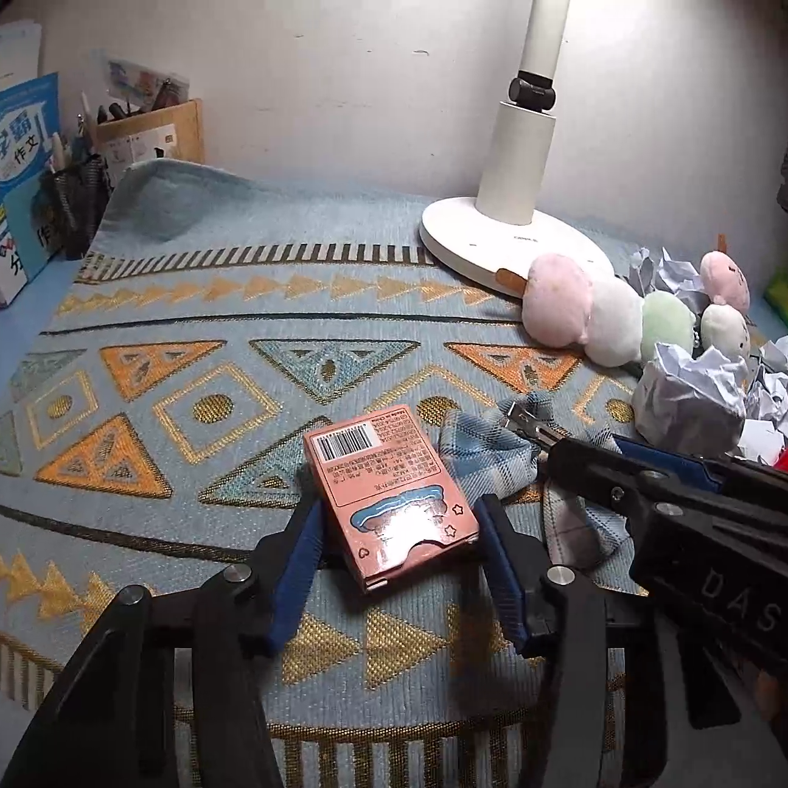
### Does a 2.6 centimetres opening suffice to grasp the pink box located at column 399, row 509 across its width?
Nope.

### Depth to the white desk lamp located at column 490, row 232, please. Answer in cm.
24.9 centimetres.

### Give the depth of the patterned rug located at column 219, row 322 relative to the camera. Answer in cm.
18.5 centimetres.

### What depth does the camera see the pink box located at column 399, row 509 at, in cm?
10.8 centimetres.

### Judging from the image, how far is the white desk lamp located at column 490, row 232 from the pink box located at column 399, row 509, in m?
0.224 metres.

